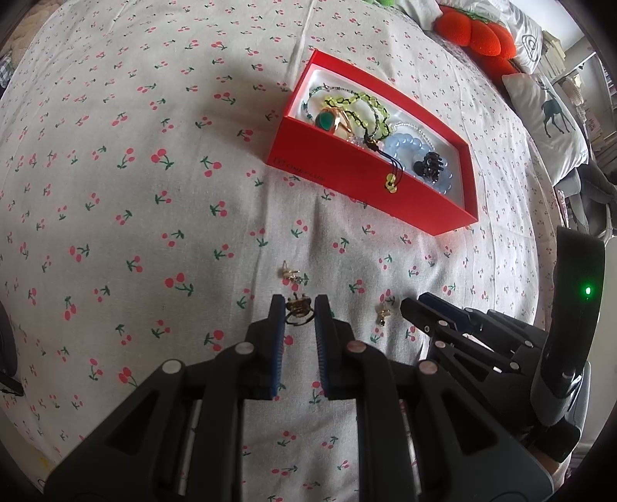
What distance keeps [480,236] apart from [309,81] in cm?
26.4

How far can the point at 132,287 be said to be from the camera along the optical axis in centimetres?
12.3

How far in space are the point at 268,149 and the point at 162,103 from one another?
0.103 metres

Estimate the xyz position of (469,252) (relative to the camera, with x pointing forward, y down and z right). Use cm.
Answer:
(22.0, 1.1, 19.6)

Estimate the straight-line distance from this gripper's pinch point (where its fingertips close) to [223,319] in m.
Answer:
0.049

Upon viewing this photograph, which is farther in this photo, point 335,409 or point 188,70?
point 188,70

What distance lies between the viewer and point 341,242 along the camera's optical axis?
0.579ft

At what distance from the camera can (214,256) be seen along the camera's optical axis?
0.144 m

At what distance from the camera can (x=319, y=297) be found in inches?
4.72

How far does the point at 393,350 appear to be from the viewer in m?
0.170

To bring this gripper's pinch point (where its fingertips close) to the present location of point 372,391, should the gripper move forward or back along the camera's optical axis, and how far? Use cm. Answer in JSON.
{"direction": "back", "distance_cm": 7.4}

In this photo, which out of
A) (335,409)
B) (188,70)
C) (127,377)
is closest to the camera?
(127,377)

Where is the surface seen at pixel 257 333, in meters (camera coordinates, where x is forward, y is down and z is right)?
(0.088, 0.035, -0.016)

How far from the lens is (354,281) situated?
17.4cm

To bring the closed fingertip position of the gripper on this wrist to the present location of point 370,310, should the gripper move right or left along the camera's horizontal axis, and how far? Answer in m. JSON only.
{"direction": "right", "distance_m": 0.056}

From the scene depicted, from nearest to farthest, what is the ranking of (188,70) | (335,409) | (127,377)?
(127,377), (335,409), (188,70)

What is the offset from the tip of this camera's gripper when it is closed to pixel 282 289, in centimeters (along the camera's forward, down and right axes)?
(2.5, -0.4, -1.0)

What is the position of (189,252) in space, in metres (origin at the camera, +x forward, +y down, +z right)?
(0.139, 0.006, -0.069)

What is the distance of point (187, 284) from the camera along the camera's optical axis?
5.35 inches

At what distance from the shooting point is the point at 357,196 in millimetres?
189

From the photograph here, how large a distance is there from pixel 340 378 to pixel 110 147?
20.6 centimetres

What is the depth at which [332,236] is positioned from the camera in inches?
6.92

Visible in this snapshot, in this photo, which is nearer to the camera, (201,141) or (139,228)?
(139,228)

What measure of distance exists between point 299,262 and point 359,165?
7.9 centimetres

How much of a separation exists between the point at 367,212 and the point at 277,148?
0.301 feet

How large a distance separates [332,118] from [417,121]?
11.0 cm

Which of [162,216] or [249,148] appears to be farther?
[249,148]
